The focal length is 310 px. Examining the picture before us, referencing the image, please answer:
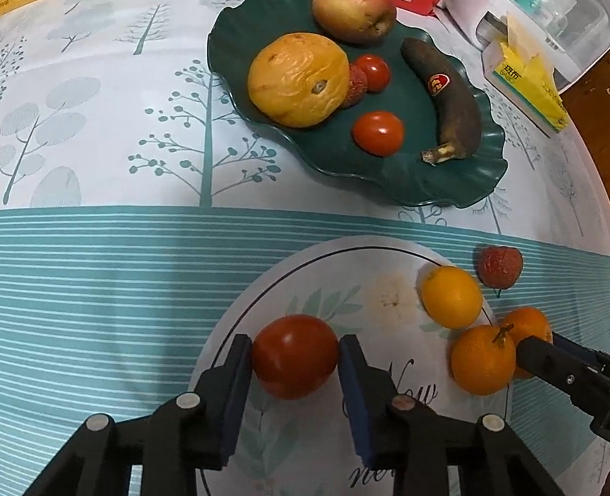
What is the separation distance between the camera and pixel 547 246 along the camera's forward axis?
0.746 feet

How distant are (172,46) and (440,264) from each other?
247mm

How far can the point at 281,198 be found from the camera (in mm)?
160

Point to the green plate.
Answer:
(467,188)

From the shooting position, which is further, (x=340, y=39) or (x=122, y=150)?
(x=340, y=39)

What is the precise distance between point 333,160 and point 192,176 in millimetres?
75

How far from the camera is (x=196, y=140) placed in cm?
15.9

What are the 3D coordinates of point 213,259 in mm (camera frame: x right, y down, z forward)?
(-43, 5, 139)

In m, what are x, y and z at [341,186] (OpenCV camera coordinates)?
(0.021, -0.035, 0.174)

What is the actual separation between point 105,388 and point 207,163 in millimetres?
124

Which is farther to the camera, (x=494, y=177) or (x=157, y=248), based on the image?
(x=494, y=177)

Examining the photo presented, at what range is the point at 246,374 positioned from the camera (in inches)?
3.85

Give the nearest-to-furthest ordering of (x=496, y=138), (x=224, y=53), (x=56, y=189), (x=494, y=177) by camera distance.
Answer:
(x=56, y=189) → (x=224, y=53) → (x=494, y=177) → (x=496, y=138)

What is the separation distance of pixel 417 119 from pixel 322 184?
0.356 feet

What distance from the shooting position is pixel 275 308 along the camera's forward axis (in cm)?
14.0

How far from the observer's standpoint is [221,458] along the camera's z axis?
5.7 cm

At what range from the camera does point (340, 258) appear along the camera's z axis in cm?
15.8

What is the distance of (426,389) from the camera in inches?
5.76

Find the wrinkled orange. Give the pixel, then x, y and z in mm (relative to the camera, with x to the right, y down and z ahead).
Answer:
(299,80), at (-2, -81, 132)

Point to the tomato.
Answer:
[295,356]
